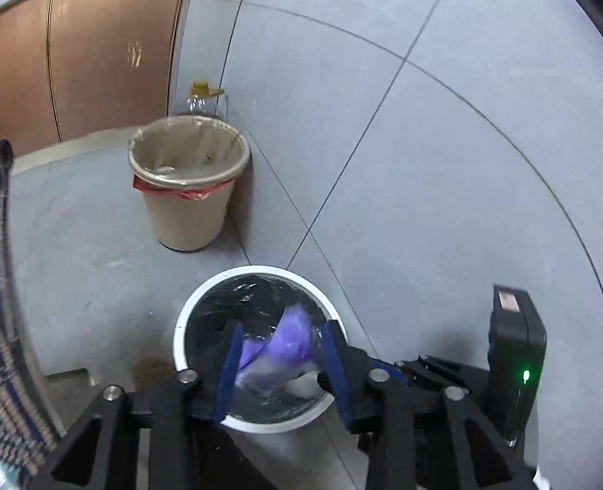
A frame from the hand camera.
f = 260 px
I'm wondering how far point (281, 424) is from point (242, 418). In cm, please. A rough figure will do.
5
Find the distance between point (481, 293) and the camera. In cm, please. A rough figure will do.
20
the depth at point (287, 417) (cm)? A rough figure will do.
28
